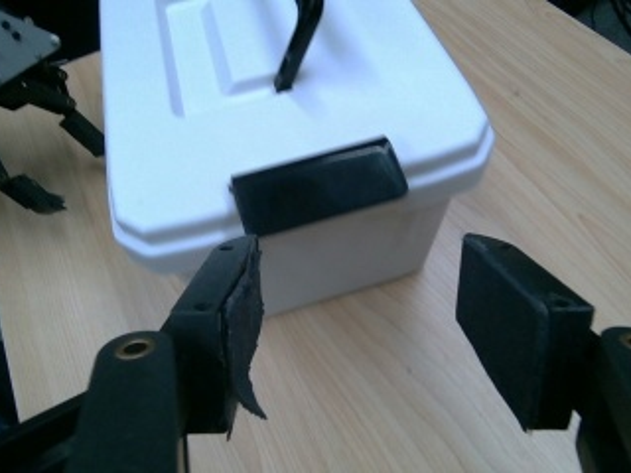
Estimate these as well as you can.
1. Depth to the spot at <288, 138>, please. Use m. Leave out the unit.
0.204
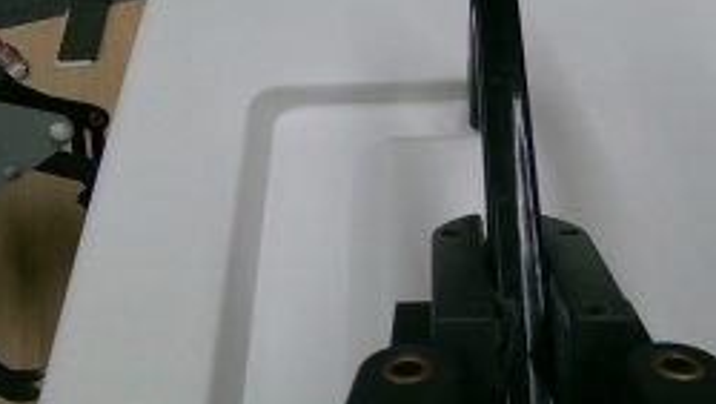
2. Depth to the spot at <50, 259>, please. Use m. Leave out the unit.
0.323
